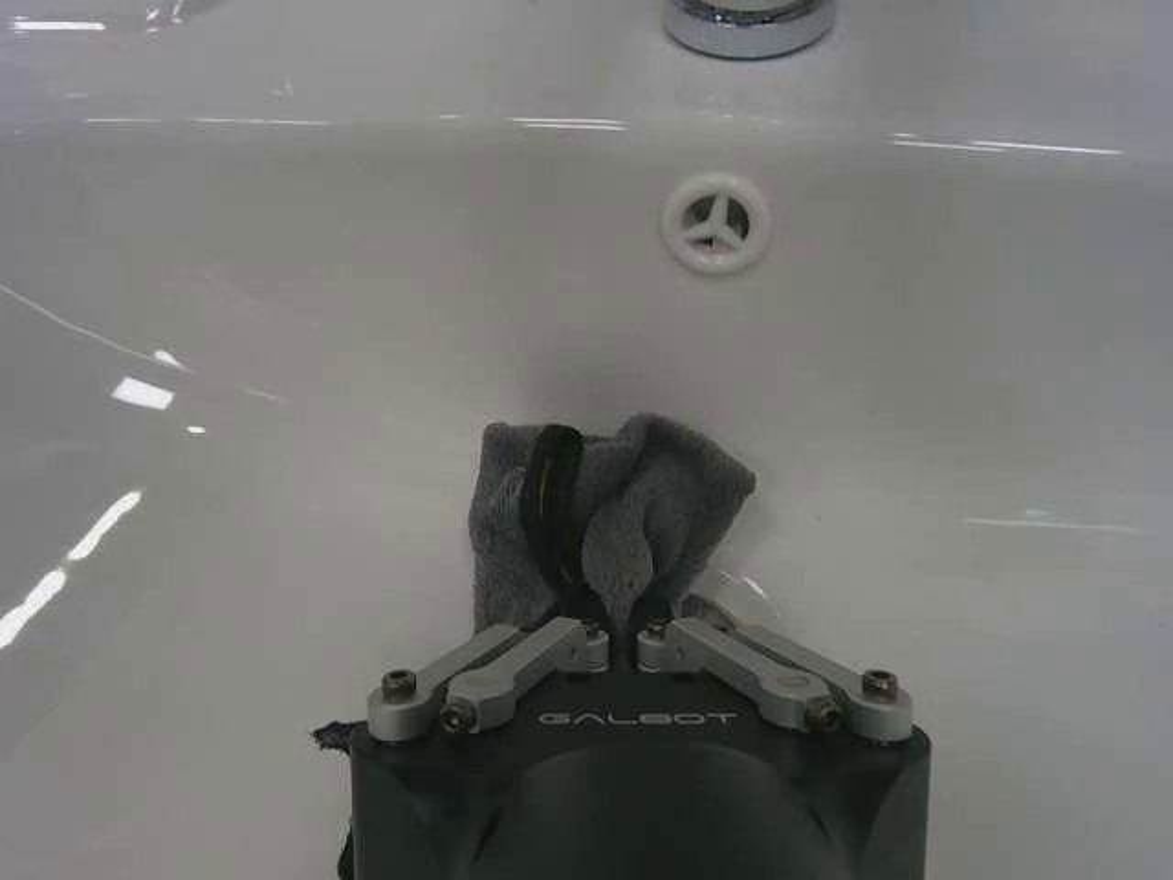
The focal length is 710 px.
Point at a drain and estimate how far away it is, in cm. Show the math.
Location: (715, 220)
Opposite edges: (662, 223), (770, 223)
Size in the image = 770 - 662 = 108 px
Physical size ≈ 2.7 cm
Depth = focal length × physical size / size in the image = 710 × 2.7 / 108 = 17.8 cm
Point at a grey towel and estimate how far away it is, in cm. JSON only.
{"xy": [699, 486], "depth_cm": 19.4}
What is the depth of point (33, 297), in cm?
25.0
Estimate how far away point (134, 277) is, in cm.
24.5
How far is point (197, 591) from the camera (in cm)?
24.8
